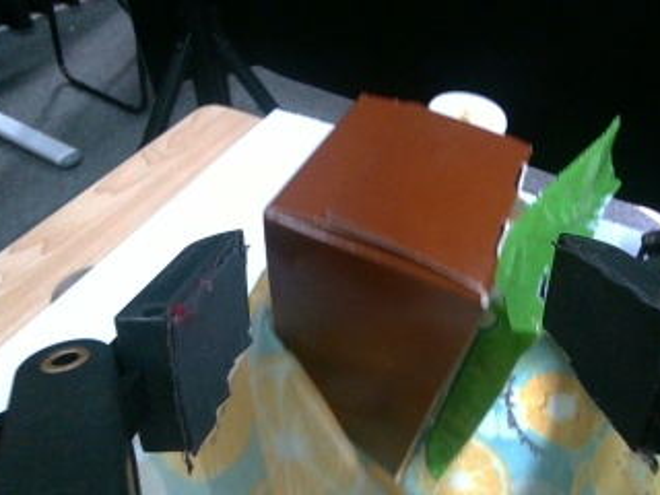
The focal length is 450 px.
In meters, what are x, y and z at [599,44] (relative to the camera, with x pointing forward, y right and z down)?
(0.966, 0.606, -0.458)

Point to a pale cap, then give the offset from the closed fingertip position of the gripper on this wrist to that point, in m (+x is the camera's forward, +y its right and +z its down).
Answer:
(467, 106), offset (0.052, 0.034, -0.054)

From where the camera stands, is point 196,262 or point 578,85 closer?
point 196,262

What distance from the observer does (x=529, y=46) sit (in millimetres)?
1051

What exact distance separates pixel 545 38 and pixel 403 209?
115.8 centimetres

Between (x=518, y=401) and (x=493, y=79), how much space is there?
1.092 meters

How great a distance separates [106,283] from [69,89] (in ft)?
5.269

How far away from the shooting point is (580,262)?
0.280 feet

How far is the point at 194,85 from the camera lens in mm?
1384

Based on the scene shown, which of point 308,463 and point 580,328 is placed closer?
point 580,328

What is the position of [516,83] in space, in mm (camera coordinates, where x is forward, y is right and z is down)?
(1130, 484, -425)

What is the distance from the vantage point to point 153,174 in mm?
413

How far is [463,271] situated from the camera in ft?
0.266

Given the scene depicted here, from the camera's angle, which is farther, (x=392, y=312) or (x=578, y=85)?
(x=578, y=85)

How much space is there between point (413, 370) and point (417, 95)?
52.32 inches

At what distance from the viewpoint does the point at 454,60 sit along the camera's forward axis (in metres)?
1.180

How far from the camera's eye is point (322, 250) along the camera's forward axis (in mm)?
90

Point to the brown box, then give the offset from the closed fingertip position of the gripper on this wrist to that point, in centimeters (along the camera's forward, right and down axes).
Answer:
(388, 256), offset (-2.5, -0.5, 0.0)

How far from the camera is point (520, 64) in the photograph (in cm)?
109.3
